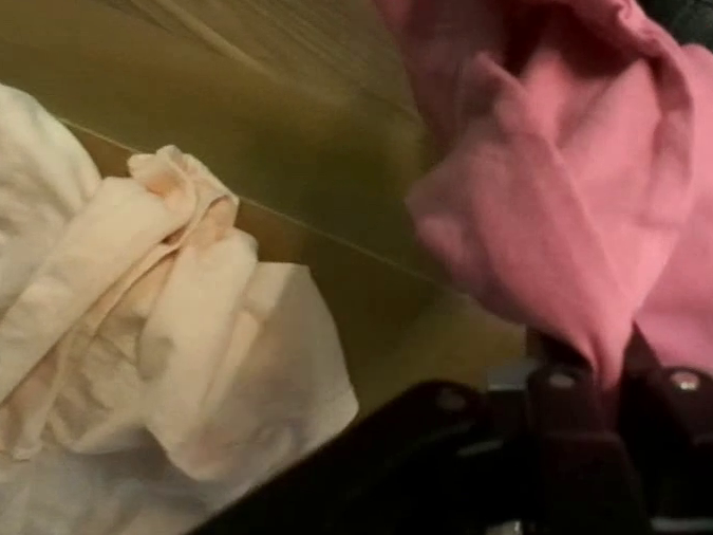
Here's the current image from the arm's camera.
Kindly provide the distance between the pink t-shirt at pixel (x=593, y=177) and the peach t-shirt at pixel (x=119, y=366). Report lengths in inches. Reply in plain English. The estimated distance from the peach t-shirt at pixel (x=119, y=366) to the pink t-shirt at pixel (x=593, y=177) is 10 in.
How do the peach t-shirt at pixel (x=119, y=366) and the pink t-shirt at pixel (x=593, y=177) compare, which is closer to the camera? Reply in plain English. Of the peach t-shirt at pixel (x=119, y=366) and the pink t-shirt at pixel (x=593, y=177), the lower depth value goes to the pink t-shirt.
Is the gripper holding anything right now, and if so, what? Yes, a piece of pink fabric
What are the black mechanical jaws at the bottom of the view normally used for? They are used to grasp and move objects.
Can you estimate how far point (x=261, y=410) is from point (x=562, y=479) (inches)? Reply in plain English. The estimated distance from point (x=261, y=410) to point (x=562, y=479) is 10 in.
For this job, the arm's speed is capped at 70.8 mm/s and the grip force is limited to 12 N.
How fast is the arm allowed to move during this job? Up to 70.8 mm/s
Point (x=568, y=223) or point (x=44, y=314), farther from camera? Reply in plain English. For point (x=568, y=223) versus point (x=44, y=314), the deeper object is point (x=44, y=314).
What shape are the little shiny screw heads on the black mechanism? Round
